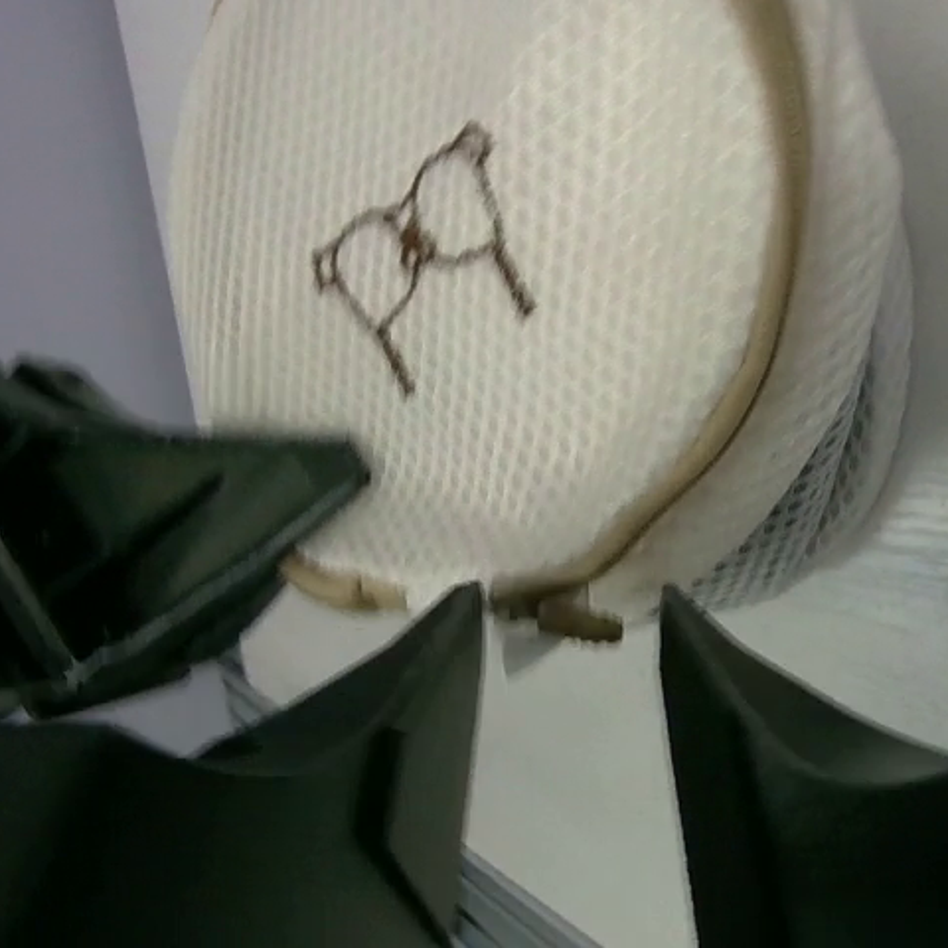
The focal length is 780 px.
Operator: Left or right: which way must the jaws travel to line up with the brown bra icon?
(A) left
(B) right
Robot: A
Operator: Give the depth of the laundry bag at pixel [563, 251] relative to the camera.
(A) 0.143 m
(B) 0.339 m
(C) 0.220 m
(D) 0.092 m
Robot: A
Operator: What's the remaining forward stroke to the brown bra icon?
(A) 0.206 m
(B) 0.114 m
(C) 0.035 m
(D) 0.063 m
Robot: D
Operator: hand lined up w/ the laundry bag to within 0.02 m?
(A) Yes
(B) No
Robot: B
